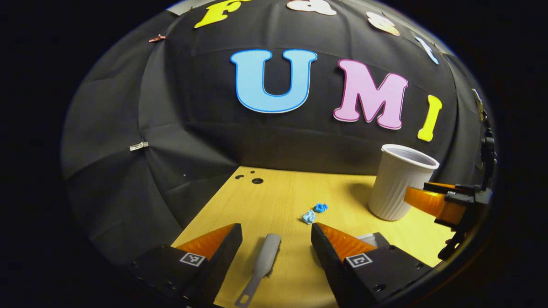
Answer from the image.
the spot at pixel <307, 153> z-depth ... 67.0 cm
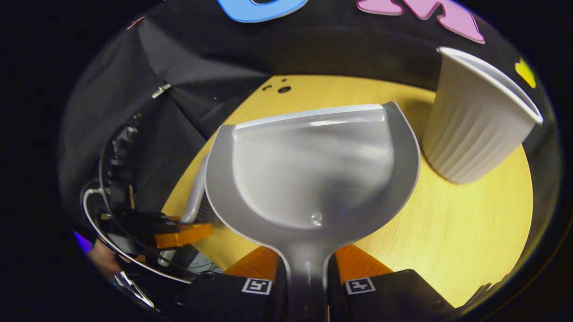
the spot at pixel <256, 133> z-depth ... 17.5 cm
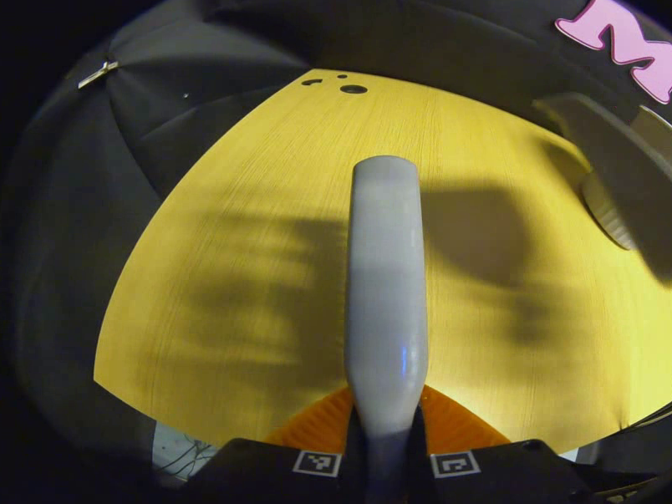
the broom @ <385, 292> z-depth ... 10.3 cm
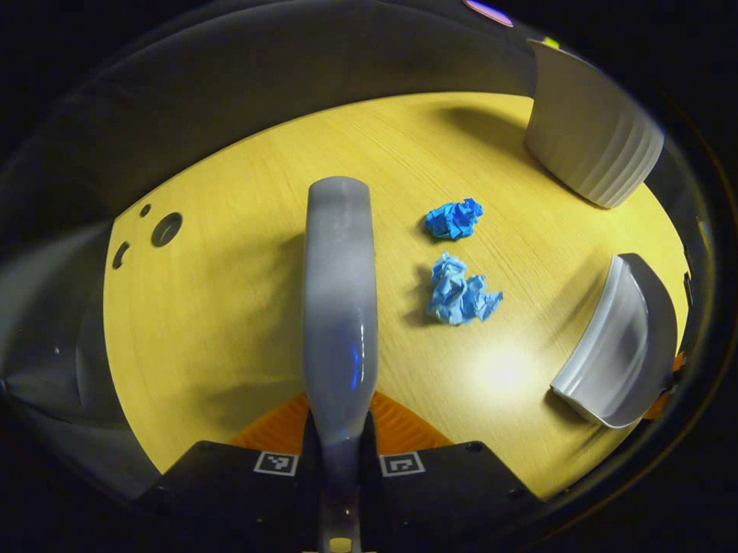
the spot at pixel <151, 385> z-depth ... 14.1 cm
